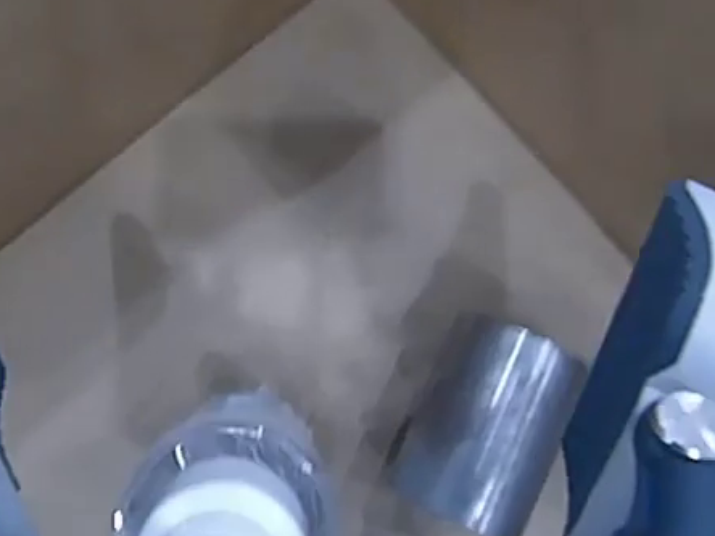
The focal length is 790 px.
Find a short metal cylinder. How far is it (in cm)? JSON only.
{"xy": [488, 427], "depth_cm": 19.6}
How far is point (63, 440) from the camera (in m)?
0.218
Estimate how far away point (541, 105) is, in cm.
21.6
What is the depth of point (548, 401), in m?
0.198
